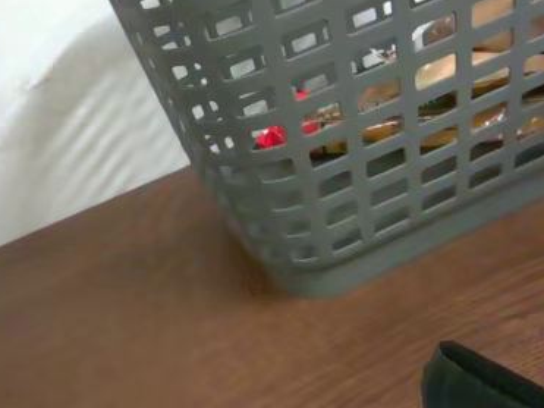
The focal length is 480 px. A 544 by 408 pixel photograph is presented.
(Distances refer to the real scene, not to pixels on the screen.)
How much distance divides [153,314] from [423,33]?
0.926 ft

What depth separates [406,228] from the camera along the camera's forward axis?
13.42 inches

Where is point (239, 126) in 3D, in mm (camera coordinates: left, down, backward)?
(18, -42, -262)

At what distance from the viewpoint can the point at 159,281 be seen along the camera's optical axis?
0.425 meters

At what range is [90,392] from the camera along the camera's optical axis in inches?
13.01

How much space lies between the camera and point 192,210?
0.518 metres

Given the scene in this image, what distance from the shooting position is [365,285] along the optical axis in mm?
360

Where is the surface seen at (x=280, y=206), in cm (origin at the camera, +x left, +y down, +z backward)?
(-0.4, 0.1, -29.7)

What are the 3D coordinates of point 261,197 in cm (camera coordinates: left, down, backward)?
(0.7, -0.4, -29.4)

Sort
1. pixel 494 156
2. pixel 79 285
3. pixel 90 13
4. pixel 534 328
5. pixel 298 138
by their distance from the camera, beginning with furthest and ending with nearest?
pixel 90 13 → pixel 79 285 → pixel 494 156 → pixel 534 328 → pixel 298 138

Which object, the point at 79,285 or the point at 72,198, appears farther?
the point at 72,198

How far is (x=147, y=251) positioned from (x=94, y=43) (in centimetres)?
25.2

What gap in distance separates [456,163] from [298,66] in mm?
141

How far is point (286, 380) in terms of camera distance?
0.305m

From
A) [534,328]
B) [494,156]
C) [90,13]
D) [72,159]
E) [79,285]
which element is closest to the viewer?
[534,328]

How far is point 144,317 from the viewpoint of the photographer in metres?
0.386

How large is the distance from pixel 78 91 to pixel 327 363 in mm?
418

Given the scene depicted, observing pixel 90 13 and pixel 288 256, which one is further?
pixel 90 13

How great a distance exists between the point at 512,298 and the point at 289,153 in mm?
171

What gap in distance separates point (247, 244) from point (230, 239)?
4.00 inches

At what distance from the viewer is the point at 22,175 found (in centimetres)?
54.6

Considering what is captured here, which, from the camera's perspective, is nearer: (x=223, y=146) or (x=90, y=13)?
(x=223, y=146)

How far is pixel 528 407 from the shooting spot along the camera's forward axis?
75mm
